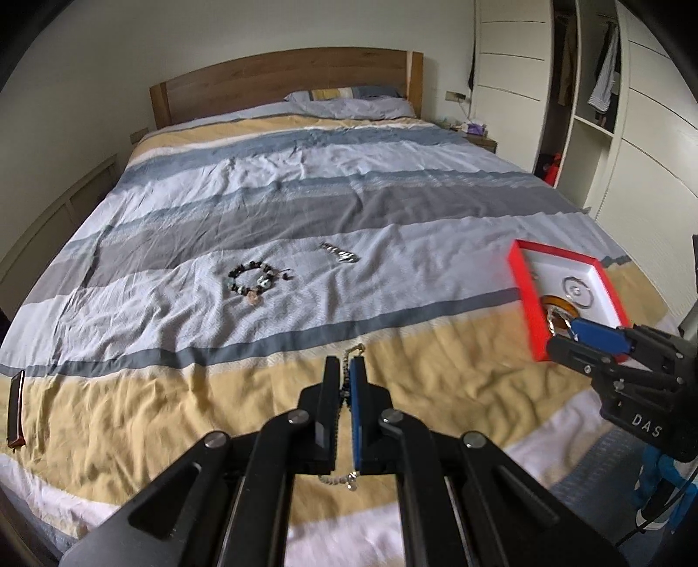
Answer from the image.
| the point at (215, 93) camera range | 1187 millimeters. |
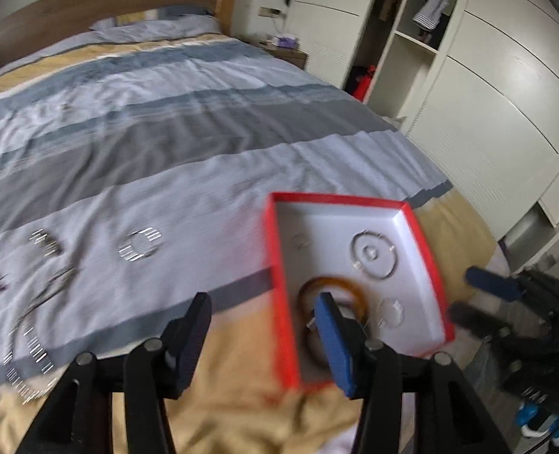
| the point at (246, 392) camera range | 173 millimeters. |
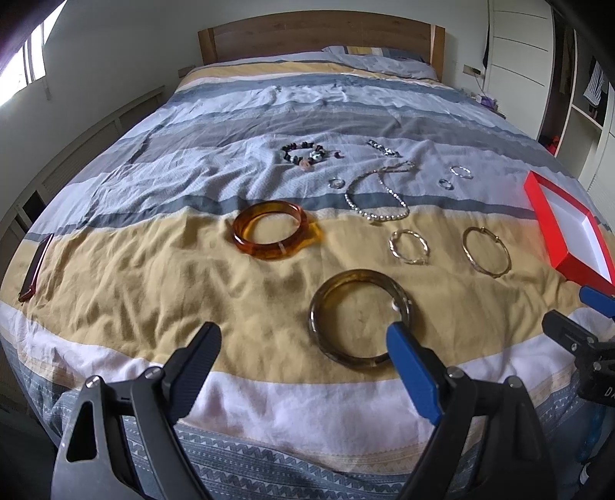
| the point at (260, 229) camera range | 230 millimeters. |
